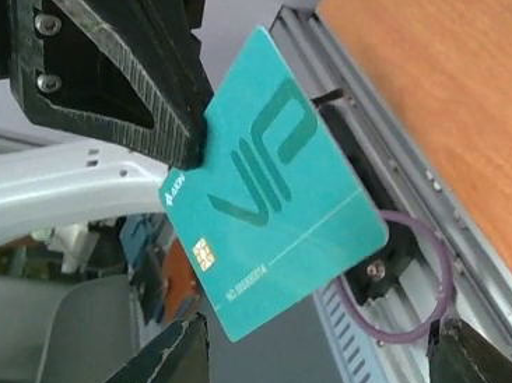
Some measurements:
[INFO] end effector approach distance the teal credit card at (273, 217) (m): 0.041
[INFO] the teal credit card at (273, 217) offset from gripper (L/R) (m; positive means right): -0.011
